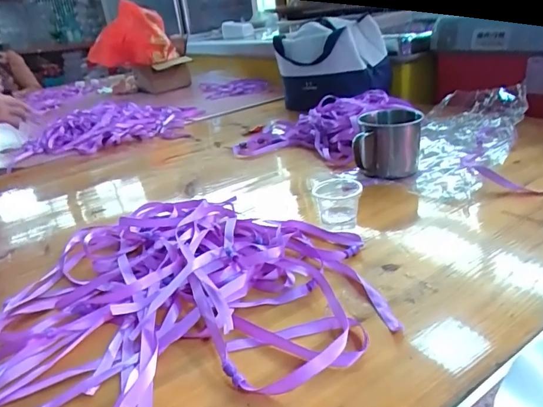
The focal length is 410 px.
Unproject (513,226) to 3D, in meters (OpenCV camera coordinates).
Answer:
(0.247, 0.023, 0.432)

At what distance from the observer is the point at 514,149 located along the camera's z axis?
1.973ft

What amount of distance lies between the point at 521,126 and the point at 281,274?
50.7 cm

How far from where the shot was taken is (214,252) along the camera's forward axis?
1.319 feet

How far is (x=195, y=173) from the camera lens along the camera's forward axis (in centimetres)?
68.5

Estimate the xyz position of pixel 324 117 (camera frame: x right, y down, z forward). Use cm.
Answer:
(9.6, -15.5, 74.5)

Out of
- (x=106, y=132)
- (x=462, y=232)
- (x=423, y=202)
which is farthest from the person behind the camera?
(x=106, y=132)

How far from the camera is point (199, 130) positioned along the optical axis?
0.959 m

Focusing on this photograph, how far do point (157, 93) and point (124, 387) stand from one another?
4.893 ft

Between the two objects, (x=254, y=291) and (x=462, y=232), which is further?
(x=462, y=232)

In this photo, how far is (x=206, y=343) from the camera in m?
0.323

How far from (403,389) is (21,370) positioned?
0.952ft

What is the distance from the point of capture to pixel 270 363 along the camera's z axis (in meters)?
0.301

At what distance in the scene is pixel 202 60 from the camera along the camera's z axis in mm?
1860

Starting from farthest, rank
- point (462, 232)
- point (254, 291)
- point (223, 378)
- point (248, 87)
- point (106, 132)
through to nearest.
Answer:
point (248, 87)
point (106, 132)
point (462, 232)
point (254, 291)
point (223, 378)

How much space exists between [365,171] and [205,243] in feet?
0.837

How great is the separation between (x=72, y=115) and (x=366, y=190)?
2.839ft

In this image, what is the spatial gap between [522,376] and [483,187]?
300mm

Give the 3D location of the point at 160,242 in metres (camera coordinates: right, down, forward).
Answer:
(-0.119, 0.042, 0.439)

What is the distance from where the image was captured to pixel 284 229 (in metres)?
0.447

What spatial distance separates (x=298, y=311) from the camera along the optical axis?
344 mm

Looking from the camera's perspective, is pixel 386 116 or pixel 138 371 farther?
pixel 386 116

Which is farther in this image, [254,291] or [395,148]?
[395,148]
